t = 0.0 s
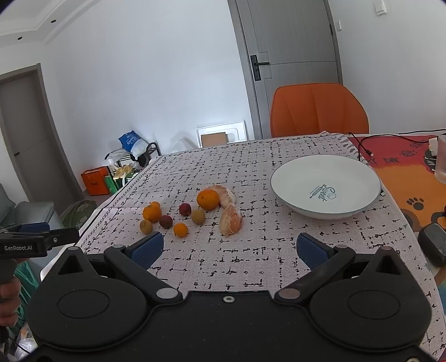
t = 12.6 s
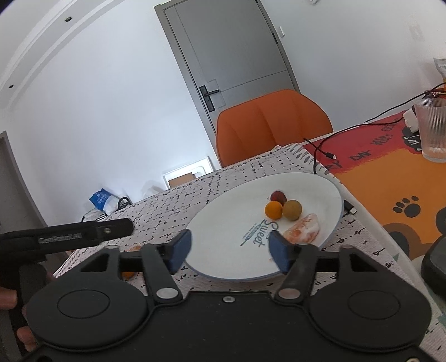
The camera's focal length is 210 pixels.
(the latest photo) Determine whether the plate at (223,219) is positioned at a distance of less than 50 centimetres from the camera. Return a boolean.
True
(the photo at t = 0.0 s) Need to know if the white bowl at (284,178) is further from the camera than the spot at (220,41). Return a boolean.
False
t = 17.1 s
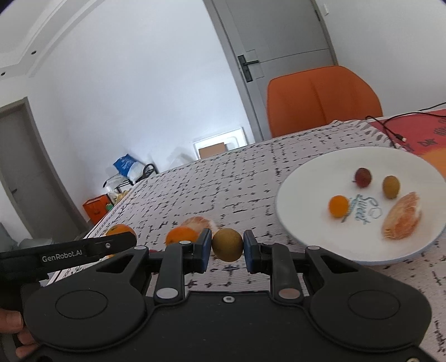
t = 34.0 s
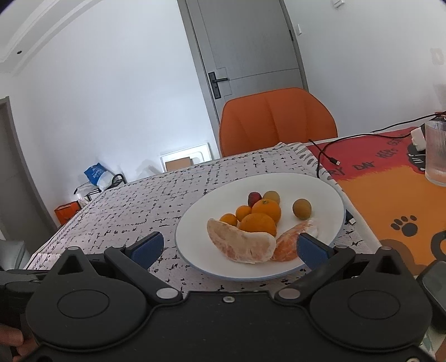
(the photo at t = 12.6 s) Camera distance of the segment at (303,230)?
21 centimetres
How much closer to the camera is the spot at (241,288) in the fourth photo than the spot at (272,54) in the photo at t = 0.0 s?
131 centimetres
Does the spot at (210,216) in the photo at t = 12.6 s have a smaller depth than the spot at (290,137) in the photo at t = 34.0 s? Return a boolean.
True
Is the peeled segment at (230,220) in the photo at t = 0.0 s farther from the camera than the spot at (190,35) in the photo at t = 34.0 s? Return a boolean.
False
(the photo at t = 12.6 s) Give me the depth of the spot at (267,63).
152 centimetres
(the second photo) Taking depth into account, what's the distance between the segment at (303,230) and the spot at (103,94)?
207 centimetres
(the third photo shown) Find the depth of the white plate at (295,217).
21 centimetres
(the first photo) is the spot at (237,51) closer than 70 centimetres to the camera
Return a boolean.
False
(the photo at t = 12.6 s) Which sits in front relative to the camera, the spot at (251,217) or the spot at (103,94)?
The spot at (251,217)
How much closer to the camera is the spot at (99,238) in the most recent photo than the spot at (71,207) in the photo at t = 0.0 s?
182 centimetres
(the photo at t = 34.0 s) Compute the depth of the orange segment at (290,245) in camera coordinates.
20 centimetres
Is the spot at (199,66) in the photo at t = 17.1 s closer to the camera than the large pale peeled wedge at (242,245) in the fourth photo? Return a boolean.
False
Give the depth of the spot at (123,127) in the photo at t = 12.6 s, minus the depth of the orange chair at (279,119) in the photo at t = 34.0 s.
90 centimetres
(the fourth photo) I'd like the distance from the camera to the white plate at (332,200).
23 centimetres
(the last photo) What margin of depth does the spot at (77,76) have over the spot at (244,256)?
128 centimetres
